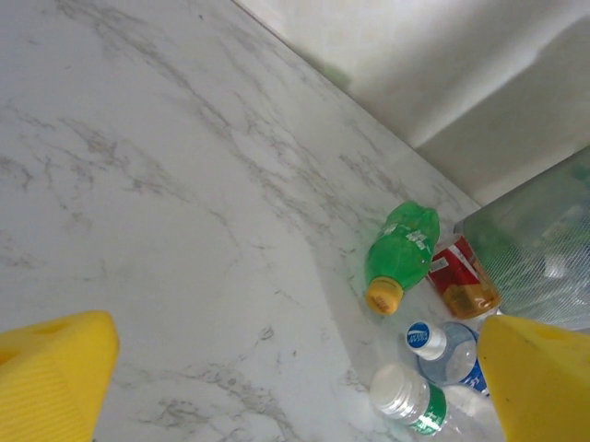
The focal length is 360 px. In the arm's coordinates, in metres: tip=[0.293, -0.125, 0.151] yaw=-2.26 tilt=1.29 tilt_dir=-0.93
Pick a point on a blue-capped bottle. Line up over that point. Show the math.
Blue-capped bottle: pixel (445, 347)
Going straight down, the gripper lands at: (116, 411)
Gap right in the picture ~ 0.256 m
Gap up in the picture ~ 0.083 m
Picture right, in the arm's axes = (cos(yaw), sin(yaw)) = (cos(-2.26), sin(-2.26)) = (-0.636, -0.772)
Picture up, in the arm's axes = (-sin(yaw), cos(yaw)) = (0.772, -0.636)
Move = gap right * picture right + gap up * picture up = 0.256 * (-0.636, -0.772) + 0.083 * (0.772, -0.636) = (-0.099, -0.250) m
Goal = tip + move = (0.293, -0.125) + (-0.099, -0.250) = (0.194, -0.375) m
Distance to move = sqrt((-0.099)**2 + (-0.250)**2) = 0.269 m
Lined up before the move (within 0.02 m)? 0.269 >= 0.02, so no
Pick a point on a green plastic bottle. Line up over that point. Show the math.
Green plastic bottle: pixel (400, 253)
Going straight down, the gripper lands at: (116, 411)
Gap right in the picture ~ 0.203 m
Gap up in the picture ~ 0.159 m
Picture right, in the arm's axes = (cos(yaw), sin(yaw)) = (cos(-2.26), sin(-2.26)) = (-0.636, -0.772)
Picture up, in the arm's axes = (-sin(yaw), cos(yaw)) = (0.772, -0.636)
Move = gap right * picture right + gap up * picture up = 0.203 * (-0.636, -0.772) + 0.159 * (0.772, -0.636) = (-0.006, -0.258) m
Goal = tip + move = (0.293, -0.125) + (-0.006, -0.258) = (0.287, -0.383) m
Distance to move = sqrt((-0.006)**2 + (-0.258)**2) = 0.258 m
Lined up before the move (within 0.02 m)? 0.258 >= 0.02, so no
